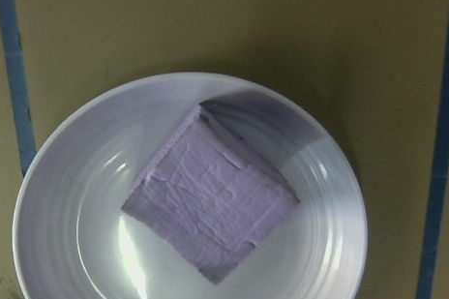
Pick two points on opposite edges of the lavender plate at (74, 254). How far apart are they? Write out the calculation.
True span ≈ 19.7 cm
Edge pixels: (13, 236), (367, 236)
Span in pixels = 367 - 13 = 354 px
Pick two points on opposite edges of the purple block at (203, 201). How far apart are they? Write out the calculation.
True span ≈ 6.3 cm
Edge pixels: (166, 240), (252, 150)
Span in pixels = √((252 - 166)² + (240 - 150)²) = 124 px
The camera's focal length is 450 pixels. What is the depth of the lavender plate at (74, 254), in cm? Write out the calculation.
Distance from the camera = focal length × true span / span in pixels = 450 × 19.7 / 354 = 25.0 cm
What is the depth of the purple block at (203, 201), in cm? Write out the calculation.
Distance from the camera = focal length × true span / span in pixels = 450 × 6.3 / 124 = 22.9 cm
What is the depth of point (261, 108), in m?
0.236
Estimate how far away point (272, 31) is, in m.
0.241
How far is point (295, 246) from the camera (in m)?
0.274
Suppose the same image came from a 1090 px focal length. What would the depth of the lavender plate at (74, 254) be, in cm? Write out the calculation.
Distance from the camera = focal length × true span / span in pixels = 1090 × 19.7 / 354 = 60.7 cm
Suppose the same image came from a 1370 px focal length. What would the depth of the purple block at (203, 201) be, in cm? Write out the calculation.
Distance from the camera = focal length × true span / span in pixels = 1370 × 6.3 / 124 = 69.6 cm
